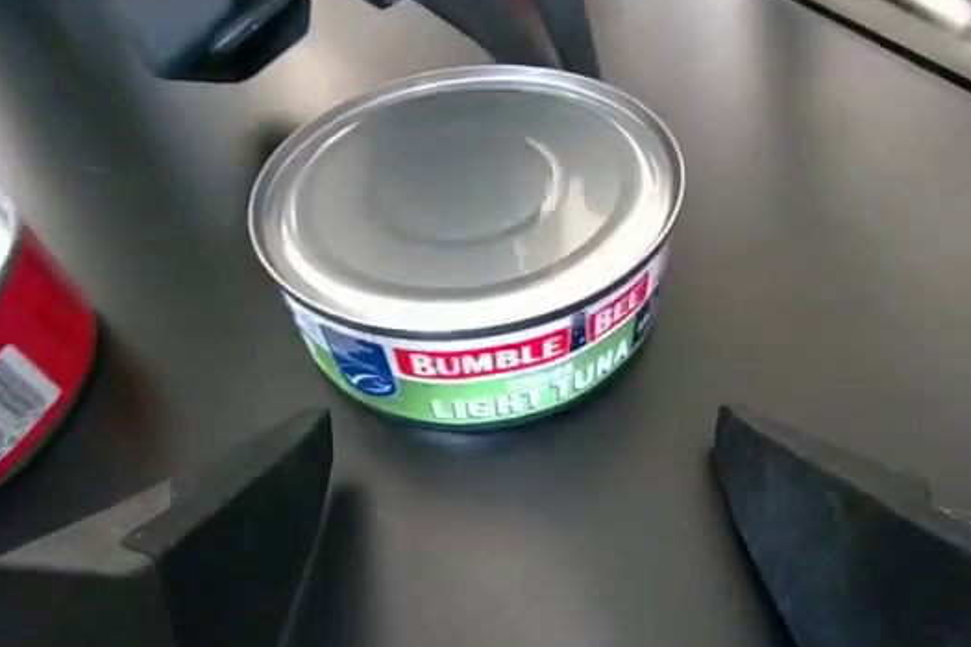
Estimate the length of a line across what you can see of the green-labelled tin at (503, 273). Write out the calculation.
Real size: about 7.8 cm
Edges: (406, 78), (569, 404)
Size in the image = sqrt((569 - 406)^2 + (404 - 78)^2) = 364 px
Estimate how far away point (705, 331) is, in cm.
13.0
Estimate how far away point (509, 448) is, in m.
0.12
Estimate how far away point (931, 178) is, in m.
0.15
